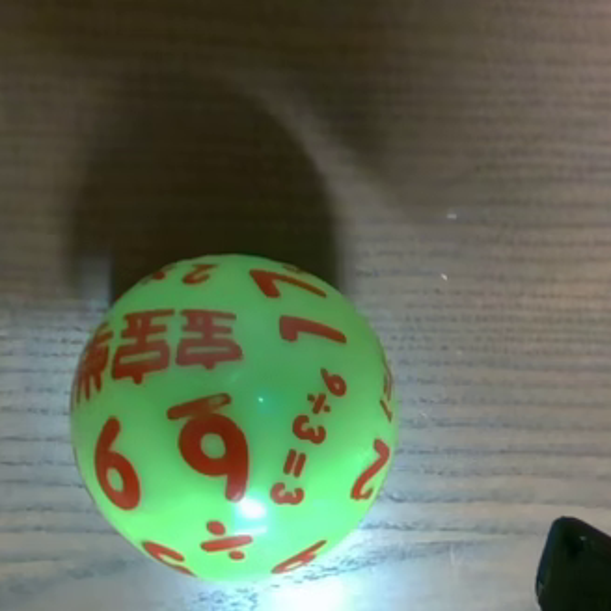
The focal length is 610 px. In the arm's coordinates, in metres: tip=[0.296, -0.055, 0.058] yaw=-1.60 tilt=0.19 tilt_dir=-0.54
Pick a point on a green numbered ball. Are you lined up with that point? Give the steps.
Green numbered ball: pixel (237, 420)
Going straight down, the gripper lands at: (235, 531)
Gap right in the picture ≈ 0.000 m
Gap up in the picture ≈ 0.019 m
Picture right, in the arm's axes = (cos(yaw), sin(yaw)) = (cos(-1.60), sin(-1.60)) = (-0.029, -1.000)
Picture up, in the arm's axes = (-sin(yaw), cos(yaw)) = (1.000, -0.029)
Move = gap right × picture right + gap up × picture up = 0.000 × (-0.029, -1.000) + 0.019 × (1.000, -0.029) = (0.019, -0.001) m
Target = tip + move = (0.296, -0.055) + (0.019, -0.001) = (0.315, -0.056) m
Distance to move = √(0.019² + (-0.001)²) = 0.019 m
Lined up (within 0.02 m)? 0.019 < 0.02, so yes
